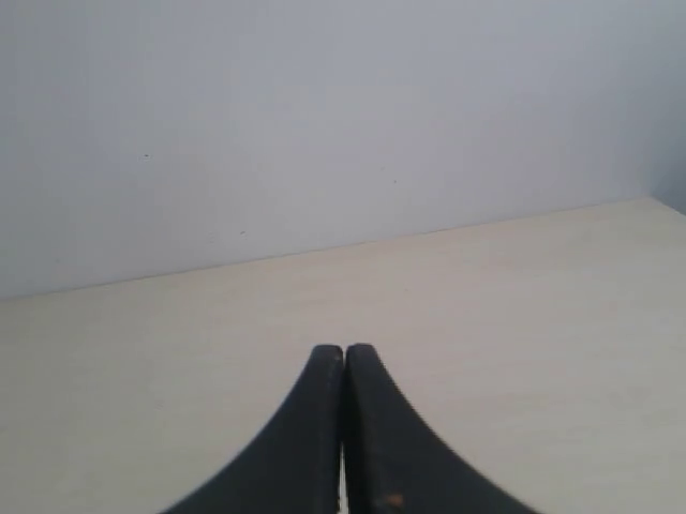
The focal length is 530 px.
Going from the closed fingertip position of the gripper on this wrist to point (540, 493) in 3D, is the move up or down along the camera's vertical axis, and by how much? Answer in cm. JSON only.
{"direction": "down", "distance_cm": 13.3}

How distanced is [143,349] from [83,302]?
16.3 centimetres

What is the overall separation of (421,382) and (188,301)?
1.024 ft

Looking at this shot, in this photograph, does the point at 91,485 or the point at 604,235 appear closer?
the point at 91,485

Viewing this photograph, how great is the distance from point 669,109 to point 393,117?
1.146 ft

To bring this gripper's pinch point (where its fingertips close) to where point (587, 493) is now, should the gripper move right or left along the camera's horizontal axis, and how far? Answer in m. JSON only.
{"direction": "right", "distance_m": 0.157}

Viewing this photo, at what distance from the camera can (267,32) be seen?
574mm

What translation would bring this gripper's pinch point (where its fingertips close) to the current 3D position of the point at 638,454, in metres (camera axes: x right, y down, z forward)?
(0.201, 0.116, 0.240)

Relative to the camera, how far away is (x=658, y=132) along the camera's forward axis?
683mm

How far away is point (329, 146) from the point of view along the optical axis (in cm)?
64.8

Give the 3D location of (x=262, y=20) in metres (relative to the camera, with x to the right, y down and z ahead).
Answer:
(-0.085, -0.230, 0.567)

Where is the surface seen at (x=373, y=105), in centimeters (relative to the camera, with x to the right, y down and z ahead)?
(3.8, -15.5, 62.6)

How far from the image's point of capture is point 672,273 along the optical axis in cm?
55.9

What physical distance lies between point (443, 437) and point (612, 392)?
14.0 centimetres

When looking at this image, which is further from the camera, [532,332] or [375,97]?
[375,97]

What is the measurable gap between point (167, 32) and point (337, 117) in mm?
204

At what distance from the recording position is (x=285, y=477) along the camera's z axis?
2.71 inches

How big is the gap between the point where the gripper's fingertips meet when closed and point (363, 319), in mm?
432

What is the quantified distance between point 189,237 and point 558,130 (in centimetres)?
49.2

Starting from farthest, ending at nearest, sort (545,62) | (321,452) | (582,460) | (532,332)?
(545,62) > (532,332) > (582,460) > (321,452)

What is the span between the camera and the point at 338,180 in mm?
672

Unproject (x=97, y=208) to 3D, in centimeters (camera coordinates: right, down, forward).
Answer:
(-30.6, -3.5, 66.5)

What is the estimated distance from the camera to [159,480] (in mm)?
390

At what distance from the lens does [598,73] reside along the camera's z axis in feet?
2.080

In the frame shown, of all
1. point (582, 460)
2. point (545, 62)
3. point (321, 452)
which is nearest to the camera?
point (321, 452)

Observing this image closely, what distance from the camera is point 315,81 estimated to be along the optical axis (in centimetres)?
60.6

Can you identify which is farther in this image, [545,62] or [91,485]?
[545,62]
